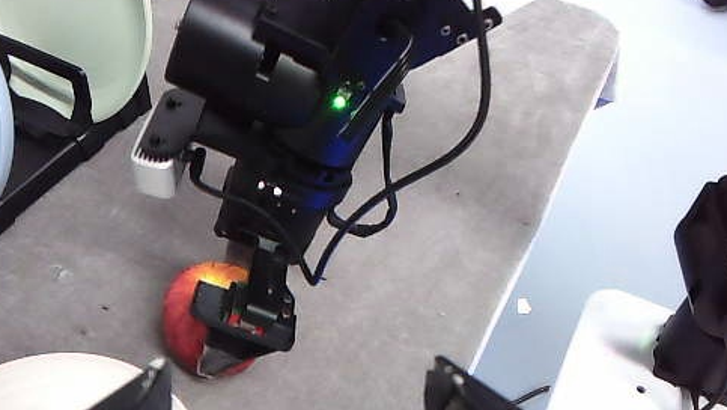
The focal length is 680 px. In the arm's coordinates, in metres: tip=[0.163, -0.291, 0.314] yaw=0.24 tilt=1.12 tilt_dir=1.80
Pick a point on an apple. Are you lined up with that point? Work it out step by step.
Apple: at (181, 314)
Going straight down, the gripper lands: below the image
Gap right in the image ≈ -0.072 m
Gap up in the image ≈ 0.198 m
Image right, in the arm's axes = (cos(yaw), sin(yaw)) = (cos(0.24), sin(0.24)) = (0.971, 0.238)
Image up, in the arm's axes = (-sin(yaw), cos(yaw)) = (-0.238, 0.971)
Move = gap right * image right + gap up * image up = -0.072 * (0.971, 0.238) + 0.198 * (-0.238, 0.971) = (-0.117, 0.175) m
Target = tip + move = (0.163, -0.291) + (-0.117, 0.175) = (0.046, -0.116) m
Length of the move = sqrt((-0.117)^2 + 0.175^2) = 0.211 m
Lined up (within 0.02 m)? 0.211 >= 0.02, so no
